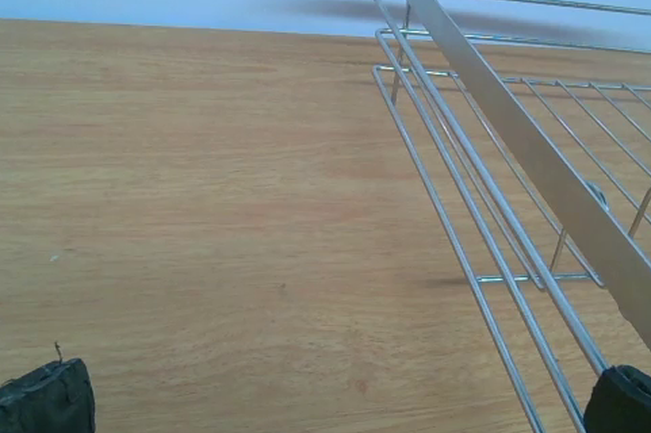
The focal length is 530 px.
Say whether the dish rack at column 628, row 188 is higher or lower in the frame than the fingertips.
higher

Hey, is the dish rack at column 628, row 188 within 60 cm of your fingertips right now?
yes

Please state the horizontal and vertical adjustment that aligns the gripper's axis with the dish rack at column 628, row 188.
right by 18.7 cm; down by 6.7 cm

